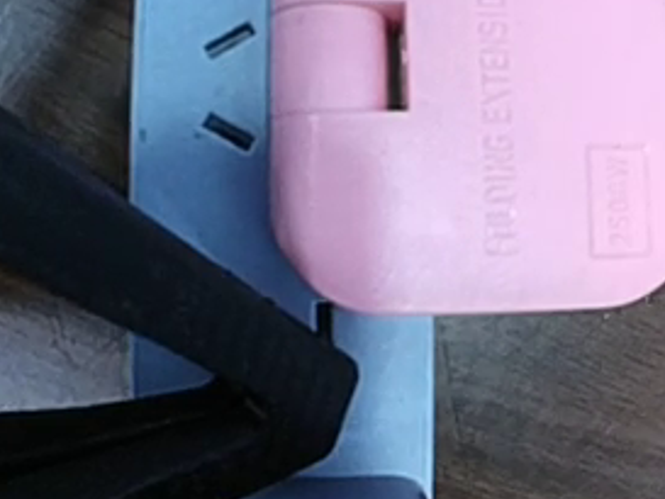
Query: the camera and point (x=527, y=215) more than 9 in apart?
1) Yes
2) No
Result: 2) No
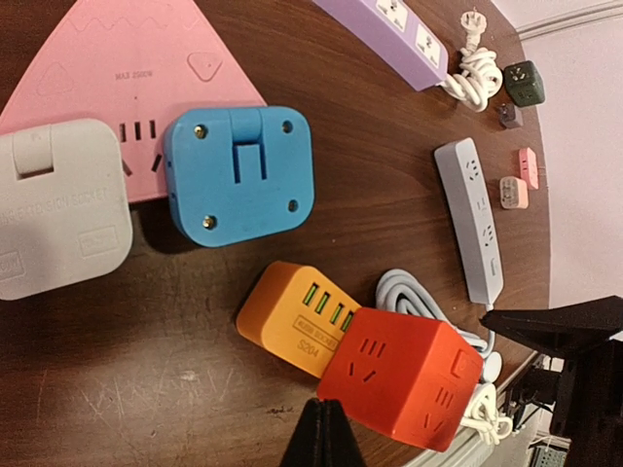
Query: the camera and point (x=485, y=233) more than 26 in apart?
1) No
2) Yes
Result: 1) No
